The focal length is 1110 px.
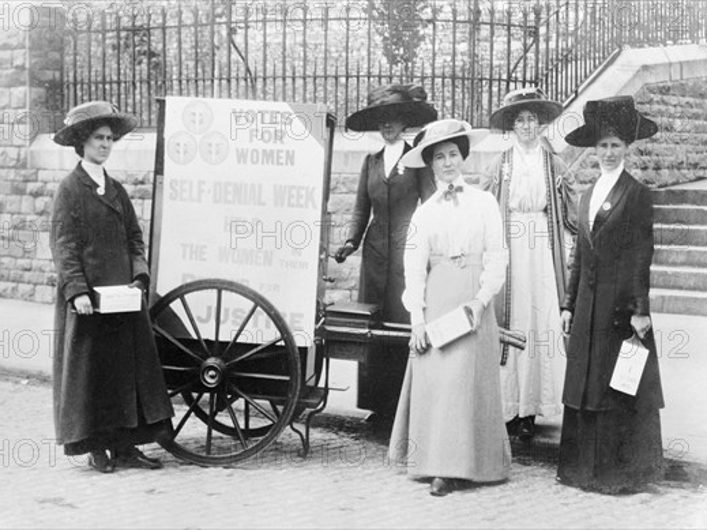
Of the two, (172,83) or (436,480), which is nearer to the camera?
(436,480)

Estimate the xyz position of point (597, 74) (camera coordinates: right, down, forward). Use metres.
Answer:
(2.59, -2.02, 11.77)

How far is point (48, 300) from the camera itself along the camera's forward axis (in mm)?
12360

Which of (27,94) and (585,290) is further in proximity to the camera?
(27,94)

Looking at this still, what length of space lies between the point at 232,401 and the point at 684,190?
707 cm

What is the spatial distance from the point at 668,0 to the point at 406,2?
3.17m

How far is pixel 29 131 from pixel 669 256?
7.11 meters

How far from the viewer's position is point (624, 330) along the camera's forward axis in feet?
18.7

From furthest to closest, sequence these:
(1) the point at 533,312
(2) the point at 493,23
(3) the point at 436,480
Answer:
(2) the point at 493,23, (1) the point at 533,312, (3) the point at 436,480

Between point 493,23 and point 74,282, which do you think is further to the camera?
point 493,23

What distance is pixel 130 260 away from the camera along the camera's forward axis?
627 centimetres

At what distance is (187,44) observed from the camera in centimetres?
1839

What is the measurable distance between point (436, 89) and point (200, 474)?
7.41m

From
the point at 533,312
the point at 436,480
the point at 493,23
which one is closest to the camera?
the point at 436,480

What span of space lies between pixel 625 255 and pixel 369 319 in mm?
1472

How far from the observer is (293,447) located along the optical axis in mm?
6726

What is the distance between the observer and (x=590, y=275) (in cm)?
577

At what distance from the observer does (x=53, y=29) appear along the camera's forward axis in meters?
12.7

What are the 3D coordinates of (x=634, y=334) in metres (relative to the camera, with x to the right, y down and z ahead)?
(1.44, 0.36, 5.67)

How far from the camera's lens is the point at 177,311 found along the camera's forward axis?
6.44 metres

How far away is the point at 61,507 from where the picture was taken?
5388 mm

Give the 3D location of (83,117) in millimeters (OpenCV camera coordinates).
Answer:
(-1469, -802, 6072)

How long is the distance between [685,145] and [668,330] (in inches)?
145
